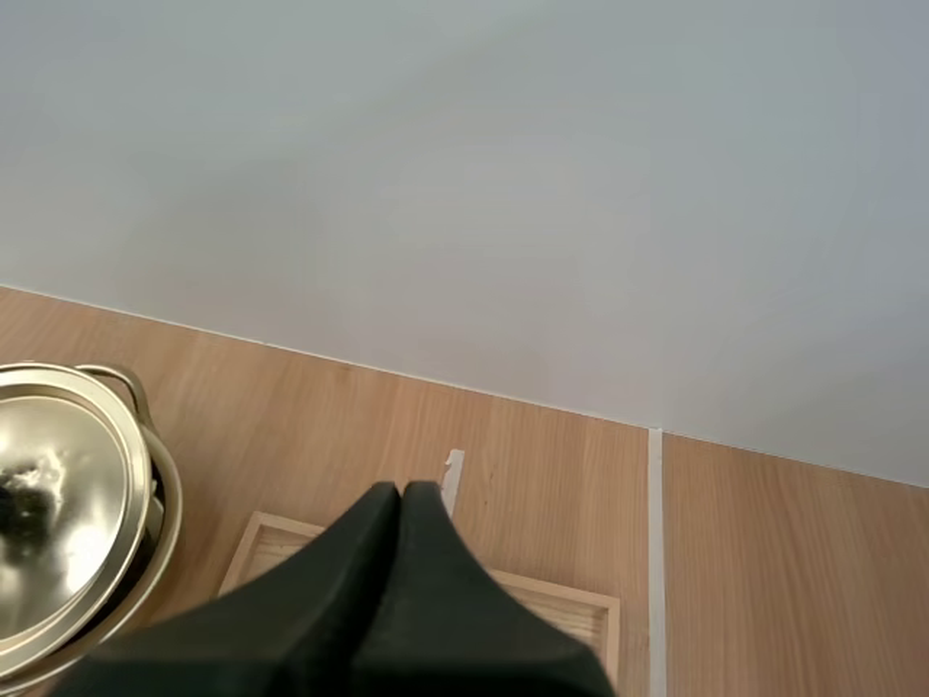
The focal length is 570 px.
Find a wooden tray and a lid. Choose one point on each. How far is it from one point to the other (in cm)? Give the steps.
Wooden tray: pixel (585, 616), depth ≈ 38.8 cm
Lid: pixel (76, 465), depth ≈ 32.6 cm
Gap across the image ≈ 33.2 cm
Depth gap = 38.8 - 32.6 = 6.2 cm
Straight-line distance = √(gap across the image² + depth gap²) = √(33.2² + 6.2²) = 33.8 cm
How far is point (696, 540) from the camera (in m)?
0.437
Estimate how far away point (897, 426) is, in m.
0.426
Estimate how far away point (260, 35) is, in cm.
26.8
